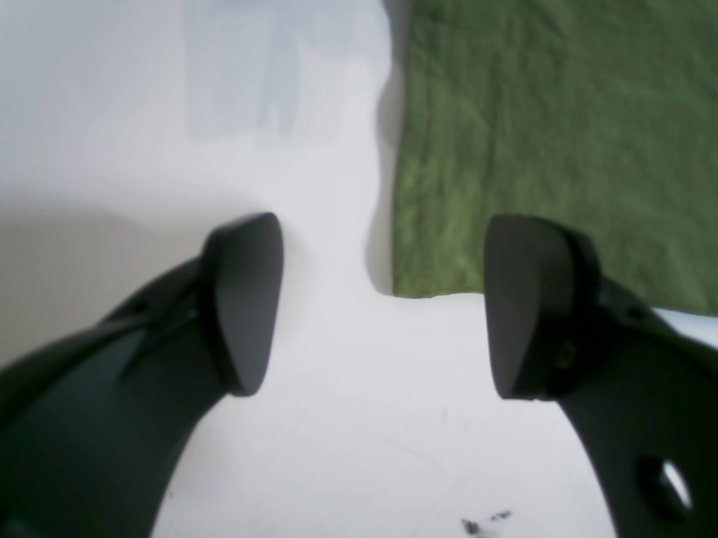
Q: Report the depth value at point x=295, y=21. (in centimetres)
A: 17.3cm
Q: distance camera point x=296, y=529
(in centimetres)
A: 14.3cm
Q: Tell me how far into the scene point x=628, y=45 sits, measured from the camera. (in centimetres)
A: 18.5cm
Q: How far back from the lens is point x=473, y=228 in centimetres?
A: 16.1cm
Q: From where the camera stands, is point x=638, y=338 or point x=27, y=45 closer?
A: point x=638, y=338
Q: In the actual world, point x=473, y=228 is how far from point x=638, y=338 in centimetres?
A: 9.9cm
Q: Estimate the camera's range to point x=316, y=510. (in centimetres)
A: 14.5cm
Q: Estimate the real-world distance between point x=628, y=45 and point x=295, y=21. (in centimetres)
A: 14.8cm
